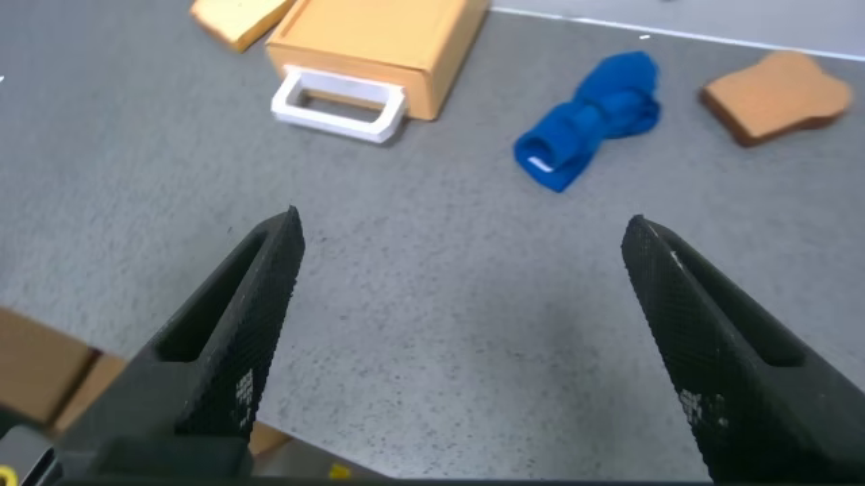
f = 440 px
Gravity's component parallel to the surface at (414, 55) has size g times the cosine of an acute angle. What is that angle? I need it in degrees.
79
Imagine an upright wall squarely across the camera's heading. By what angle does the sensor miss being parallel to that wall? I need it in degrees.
63
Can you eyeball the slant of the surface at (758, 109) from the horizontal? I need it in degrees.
2
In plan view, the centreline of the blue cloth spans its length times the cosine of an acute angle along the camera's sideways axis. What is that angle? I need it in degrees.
34
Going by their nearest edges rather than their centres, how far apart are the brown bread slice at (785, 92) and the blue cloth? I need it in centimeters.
5.2
